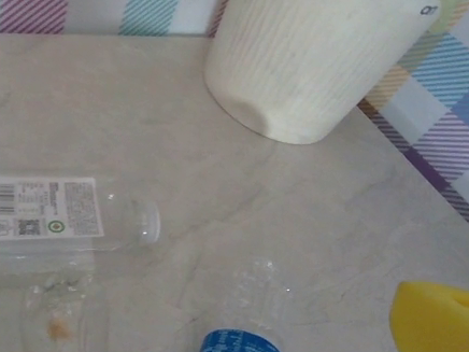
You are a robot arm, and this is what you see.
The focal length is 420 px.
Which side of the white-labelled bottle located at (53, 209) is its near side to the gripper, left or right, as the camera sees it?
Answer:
Right
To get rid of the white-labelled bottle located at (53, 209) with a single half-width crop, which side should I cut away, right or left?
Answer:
Left
